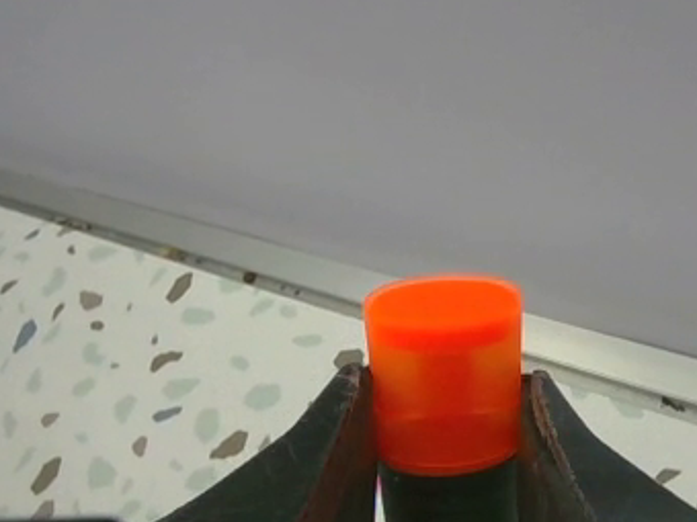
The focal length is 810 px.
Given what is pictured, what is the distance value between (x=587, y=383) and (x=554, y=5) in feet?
0.56

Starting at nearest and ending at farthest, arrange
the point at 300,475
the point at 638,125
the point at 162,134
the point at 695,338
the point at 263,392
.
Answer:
the point at 300,475 → the point at 638,125 → the point at 695,338 → the point at 263,392 → the point at 162,134

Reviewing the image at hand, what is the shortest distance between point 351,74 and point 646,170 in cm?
11.9

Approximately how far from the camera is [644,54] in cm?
23.0

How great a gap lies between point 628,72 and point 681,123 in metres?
0.02

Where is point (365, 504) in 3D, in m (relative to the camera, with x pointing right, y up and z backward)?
(0.002, -0.032, -0.105)

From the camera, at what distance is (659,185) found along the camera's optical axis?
0.27 m

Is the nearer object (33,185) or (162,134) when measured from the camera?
(162,134)

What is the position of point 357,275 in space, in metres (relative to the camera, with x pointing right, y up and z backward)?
(0.006, -0.008, -0.439)

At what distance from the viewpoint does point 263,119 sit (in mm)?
383

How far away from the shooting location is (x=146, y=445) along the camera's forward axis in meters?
0.41

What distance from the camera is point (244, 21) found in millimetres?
326

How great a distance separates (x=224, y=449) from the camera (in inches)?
15.47

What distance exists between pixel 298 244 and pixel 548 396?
354 mm

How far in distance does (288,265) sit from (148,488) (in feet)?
0.46

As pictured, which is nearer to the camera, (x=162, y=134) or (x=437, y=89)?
(x=437, y=89)

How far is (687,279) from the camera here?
305 mm

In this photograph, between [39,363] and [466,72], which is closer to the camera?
[466,72]

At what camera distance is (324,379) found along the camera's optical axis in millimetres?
393

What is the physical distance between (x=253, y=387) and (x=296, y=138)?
4.91 inches

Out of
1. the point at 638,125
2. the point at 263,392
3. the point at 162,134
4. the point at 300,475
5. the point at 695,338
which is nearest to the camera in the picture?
the point at 300,475

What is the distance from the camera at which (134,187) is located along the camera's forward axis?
21.59 inches

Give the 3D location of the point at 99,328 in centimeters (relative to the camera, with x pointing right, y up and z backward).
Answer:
(-14.0, -3.9, -47.8)
